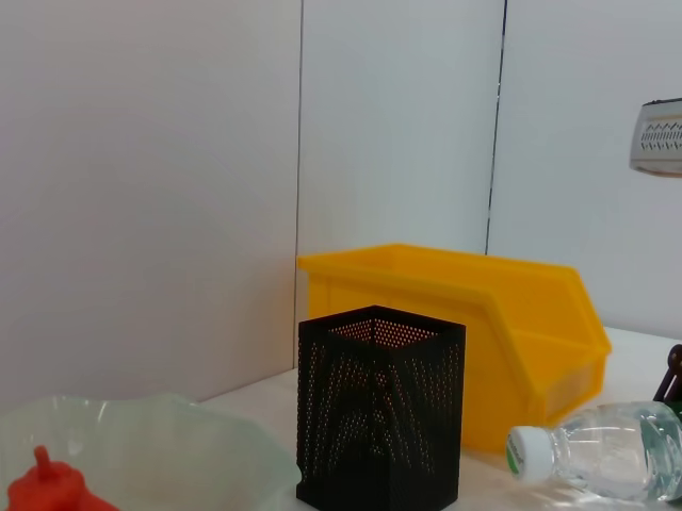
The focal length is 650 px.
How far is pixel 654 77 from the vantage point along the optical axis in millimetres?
766

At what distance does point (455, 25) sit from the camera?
0.77 metres

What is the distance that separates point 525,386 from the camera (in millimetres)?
418

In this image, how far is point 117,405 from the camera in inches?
15.35

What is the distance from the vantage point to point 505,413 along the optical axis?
0.43 m

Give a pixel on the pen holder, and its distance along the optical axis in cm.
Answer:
(380, 421), 33.9 cm

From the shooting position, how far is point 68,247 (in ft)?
1.40

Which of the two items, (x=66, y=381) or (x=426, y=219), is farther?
(x=426, y=219)

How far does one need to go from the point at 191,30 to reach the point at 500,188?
0.53m

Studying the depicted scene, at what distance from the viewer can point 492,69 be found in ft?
2.82

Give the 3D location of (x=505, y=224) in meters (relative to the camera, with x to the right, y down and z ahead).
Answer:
(0.237, -0.046, 0.894)

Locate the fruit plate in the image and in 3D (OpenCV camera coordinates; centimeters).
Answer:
(193, 437), at (-8.1, 10.4, 37.9)

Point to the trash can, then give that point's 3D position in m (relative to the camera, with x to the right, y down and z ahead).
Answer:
(469, 309), at (0.092, 0.035, 0.440)

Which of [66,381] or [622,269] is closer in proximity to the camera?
[66,381]

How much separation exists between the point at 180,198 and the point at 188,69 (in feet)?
0.31

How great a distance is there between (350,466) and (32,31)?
317mm

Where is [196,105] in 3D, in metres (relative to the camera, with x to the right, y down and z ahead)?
(-0.104, -0.115, 0.494)

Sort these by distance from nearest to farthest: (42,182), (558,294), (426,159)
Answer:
(42,182)
(558,294)
(426,159)

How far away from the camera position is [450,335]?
1.192ft

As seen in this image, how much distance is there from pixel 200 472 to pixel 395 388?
4.89 inches
